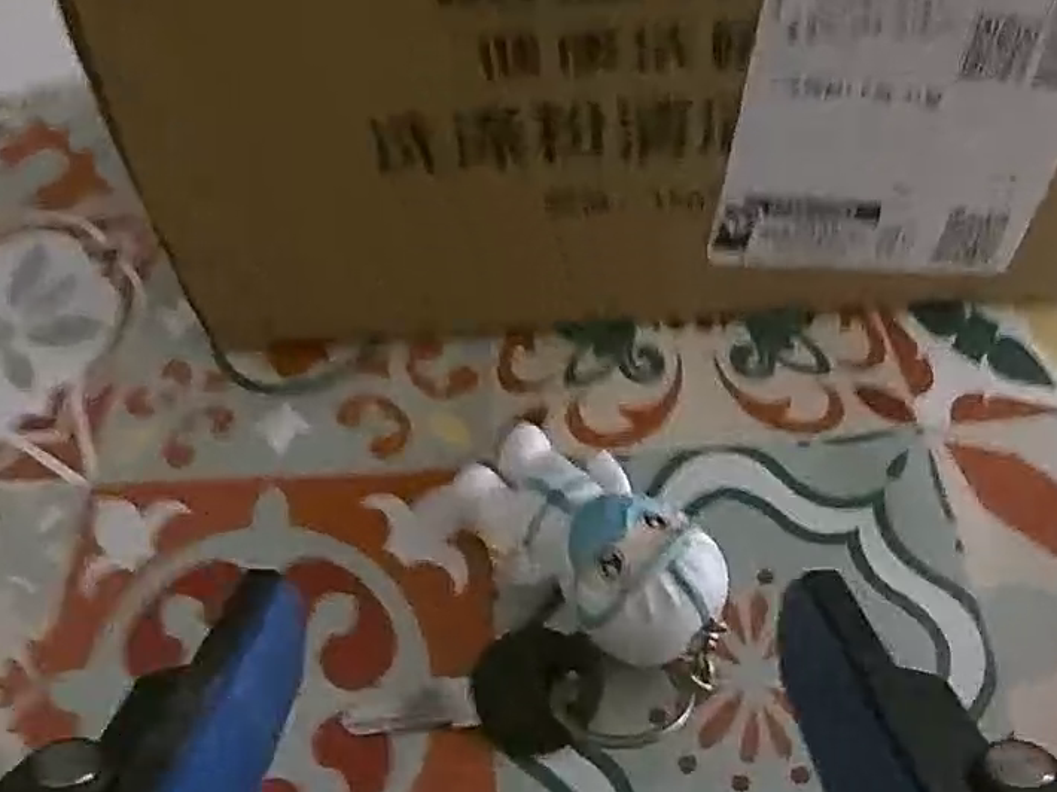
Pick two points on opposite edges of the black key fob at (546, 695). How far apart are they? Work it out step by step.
Physical size ~ 2.2 cm
Endpoints: (489, 645), (582, 727)
Apparent size = sqrt((582 - 489)**2 + (727 - 645)**2) = 124 px
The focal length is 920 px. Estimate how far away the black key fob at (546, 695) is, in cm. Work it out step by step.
Distance = focal length * physical size / apparent size = 920 * 2.2 / 124 = 16.3 cm
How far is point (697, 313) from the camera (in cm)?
20.8
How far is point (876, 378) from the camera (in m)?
0.197
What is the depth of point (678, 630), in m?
0.141
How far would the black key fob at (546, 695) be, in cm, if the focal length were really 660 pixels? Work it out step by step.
Distance = focal length * physical size / apparent size = 660 * 2.2 / 124 = 11.7 cm
